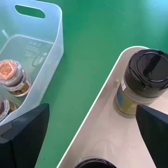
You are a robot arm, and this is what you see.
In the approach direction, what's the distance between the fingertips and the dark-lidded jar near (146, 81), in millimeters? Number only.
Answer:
30
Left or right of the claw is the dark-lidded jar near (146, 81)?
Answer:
right
